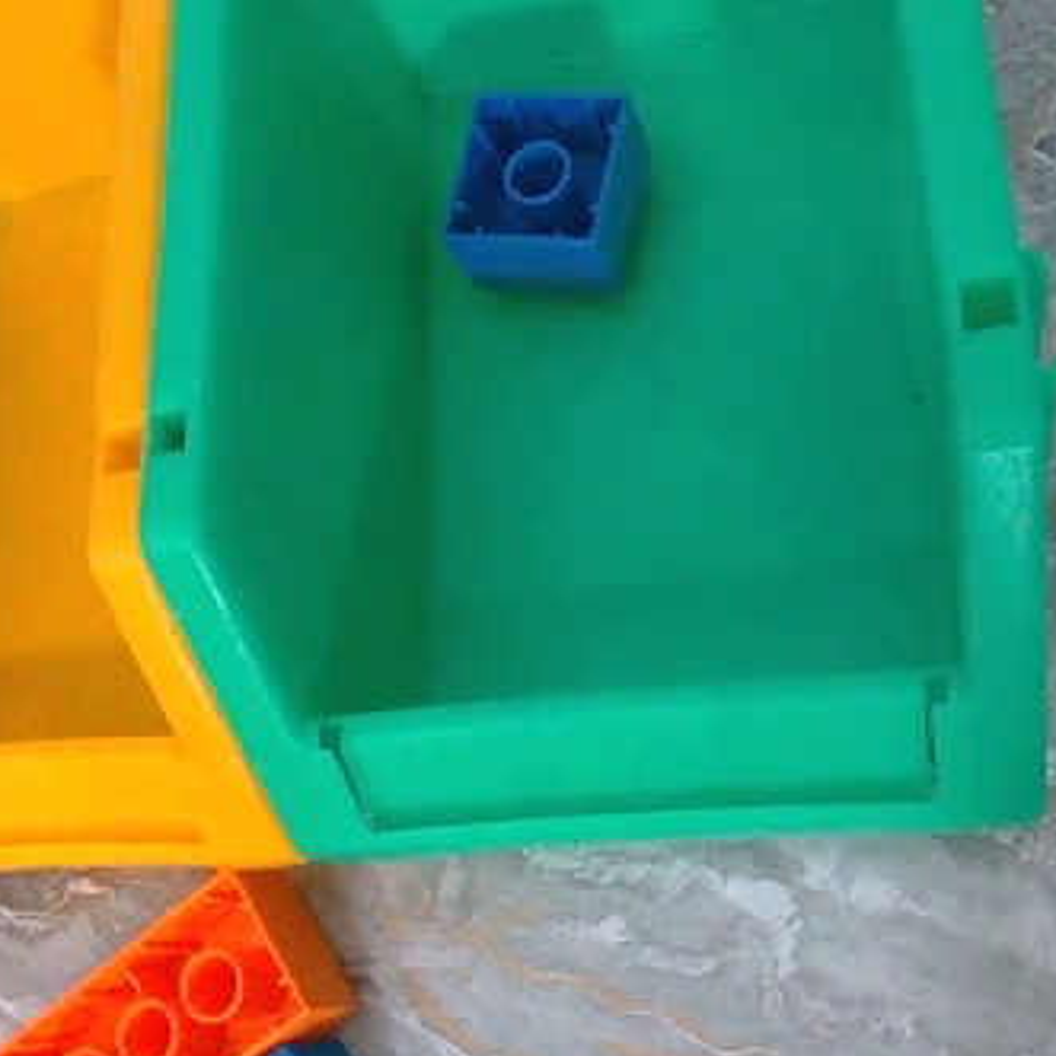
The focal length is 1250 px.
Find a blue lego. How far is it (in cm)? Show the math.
Position in the image: (556, 167)
Edge pixels: (548, 97), (548, 288)
Size in the image = 288 - 97 = 191 px
Physical size: about 3.6 cm
Distance from the camera = focal length * physical size / size in the image = 1250 * 3.6 / 191 = 23.6 cm
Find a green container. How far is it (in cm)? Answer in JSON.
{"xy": [671, 556], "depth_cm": 23.3}
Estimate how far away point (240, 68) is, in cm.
19.5
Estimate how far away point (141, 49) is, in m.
0.199
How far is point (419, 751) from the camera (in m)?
0.194
